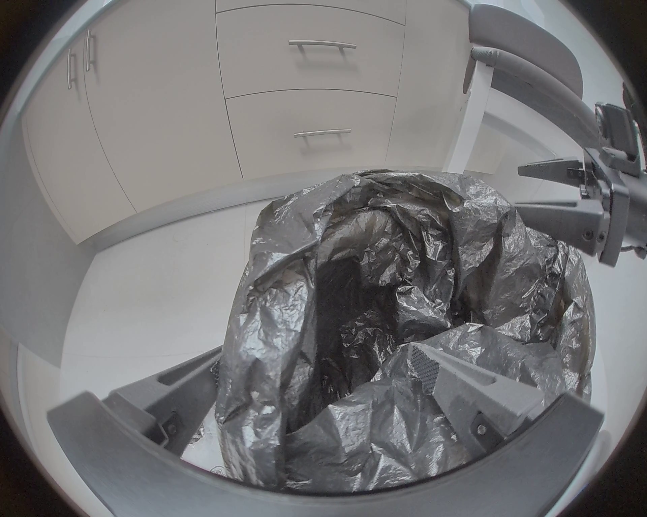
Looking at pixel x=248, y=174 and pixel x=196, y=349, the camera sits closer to pixel x=196, y=349.
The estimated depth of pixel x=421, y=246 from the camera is 10.5 centimeters.
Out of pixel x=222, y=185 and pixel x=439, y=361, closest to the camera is pixel x=439, y=361.
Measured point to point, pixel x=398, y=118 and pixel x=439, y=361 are 61.1 centimeters apart.
